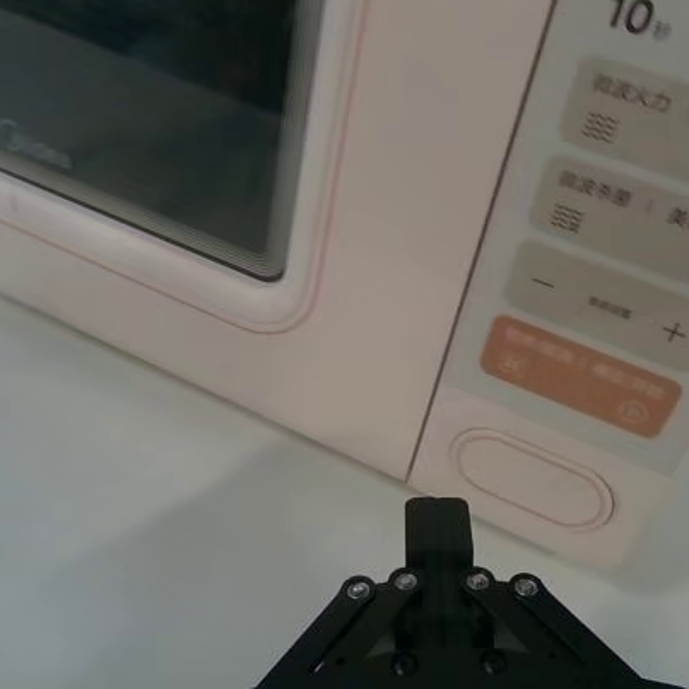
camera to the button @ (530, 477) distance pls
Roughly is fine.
It's 0.23 metres away.
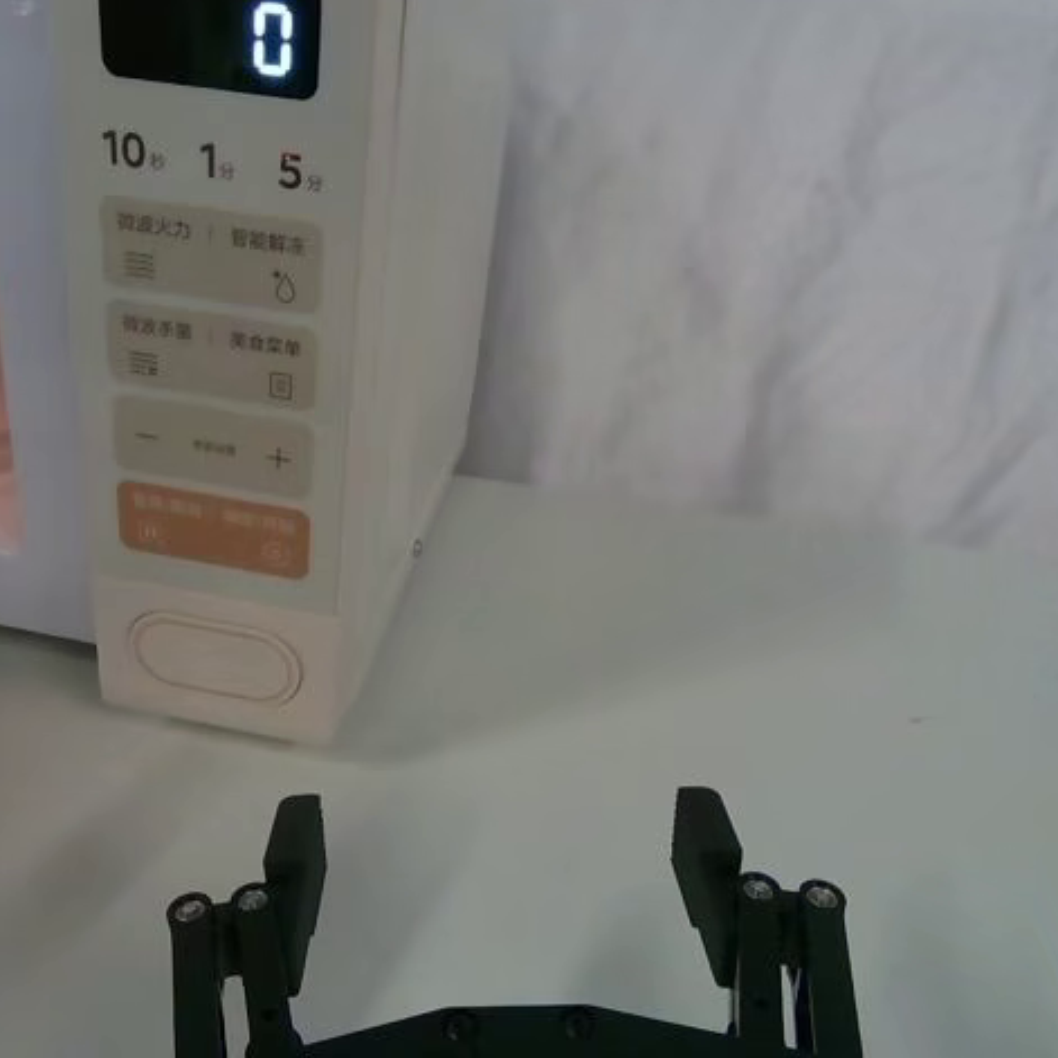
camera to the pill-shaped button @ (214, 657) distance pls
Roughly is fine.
It's 0.28 metres away.
